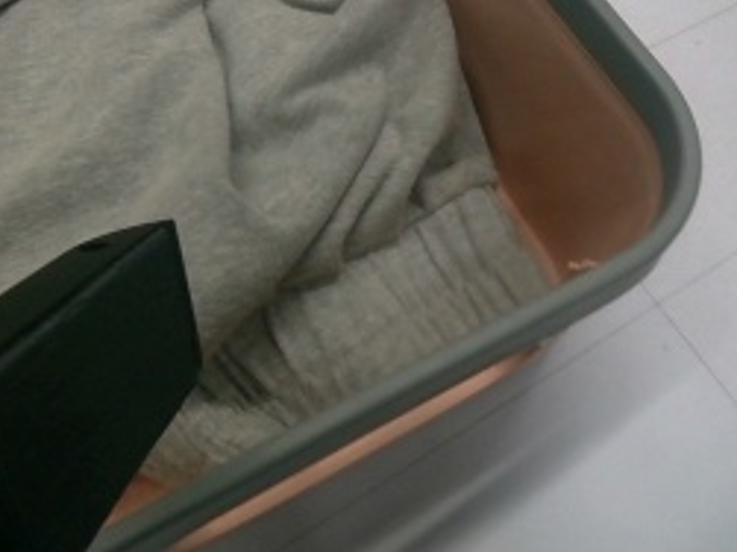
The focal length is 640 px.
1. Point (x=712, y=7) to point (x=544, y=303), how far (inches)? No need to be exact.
9
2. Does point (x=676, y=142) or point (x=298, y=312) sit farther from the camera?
point (x=298, y=312)
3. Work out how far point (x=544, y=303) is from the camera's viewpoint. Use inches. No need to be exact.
5
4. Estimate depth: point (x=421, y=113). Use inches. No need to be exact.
7
